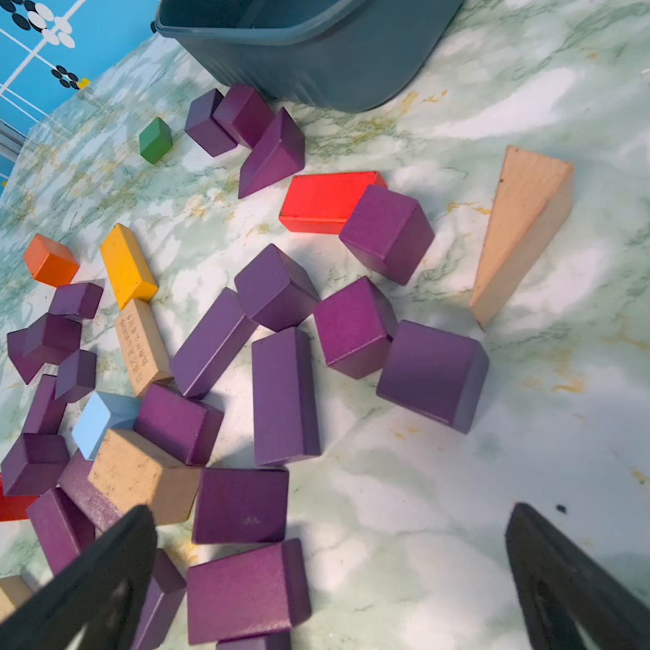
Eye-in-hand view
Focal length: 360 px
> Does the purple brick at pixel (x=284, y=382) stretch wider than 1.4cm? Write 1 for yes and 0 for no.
1
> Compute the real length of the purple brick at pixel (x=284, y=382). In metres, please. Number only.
0.059
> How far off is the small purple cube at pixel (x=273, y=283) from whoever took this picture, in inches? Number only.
7.2
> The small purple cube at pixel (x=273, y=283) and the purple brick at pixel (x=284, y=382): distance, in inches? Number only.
1.8
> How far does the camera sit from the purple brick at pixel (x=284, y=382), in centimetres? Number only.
17.9
